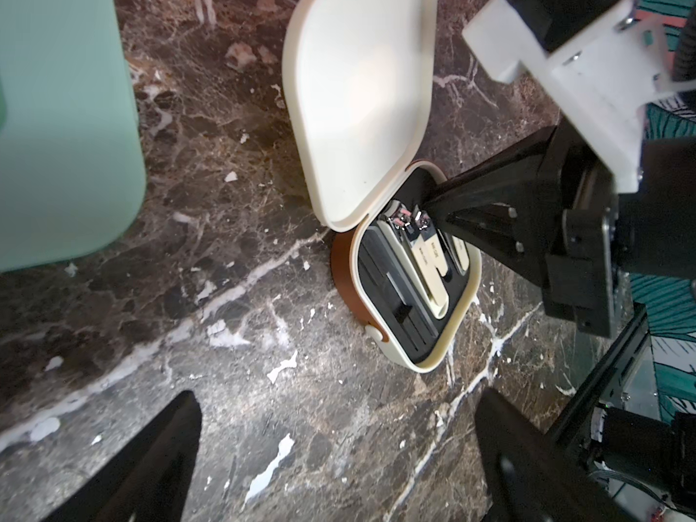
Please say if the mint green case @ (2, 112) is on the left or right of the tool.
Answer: Left
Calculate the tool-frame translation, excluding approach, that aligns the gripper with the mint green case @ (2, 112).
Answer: Left: 9.6 cm / up: 7.1 cm
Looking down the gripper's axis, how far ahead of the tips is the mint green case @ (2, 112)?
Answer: 3.5 cm
